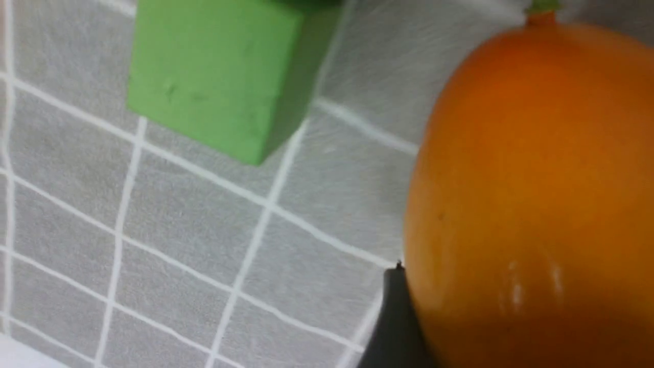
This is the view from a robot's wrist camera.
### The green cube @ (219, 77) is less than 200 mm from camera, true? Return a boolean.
true

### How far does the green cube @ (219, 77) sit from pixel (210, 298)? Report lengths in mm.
108 mm

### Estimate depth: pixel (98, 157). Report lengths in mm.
163 mm

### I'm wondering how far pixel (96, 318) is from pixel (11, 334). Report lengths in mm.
59 mm

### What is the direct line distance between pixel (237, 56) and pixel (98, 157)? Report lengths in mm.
94 mm

